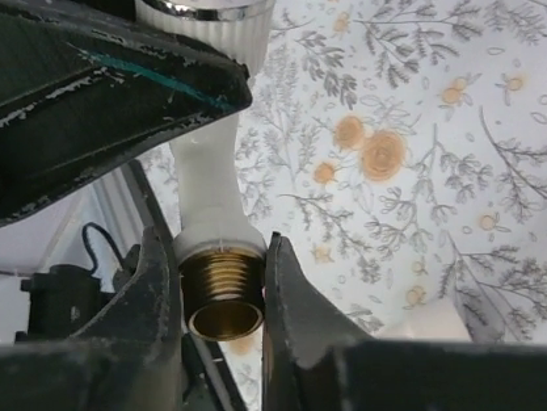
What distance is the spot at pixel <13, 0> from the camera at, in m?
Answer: 0.104 meters
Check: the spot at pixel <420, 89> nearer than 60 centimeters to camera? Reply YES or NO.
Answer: YES
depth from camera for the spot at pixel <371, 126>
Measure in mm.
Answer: 407 millimeters
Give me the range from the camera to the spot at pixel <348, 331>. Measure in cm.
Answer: 8.3 centimeters
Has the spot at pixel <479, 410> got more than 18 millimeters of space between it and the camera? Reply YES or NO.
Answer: YES
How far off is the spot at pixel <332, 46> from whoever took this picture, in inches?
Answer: 17.8 inches
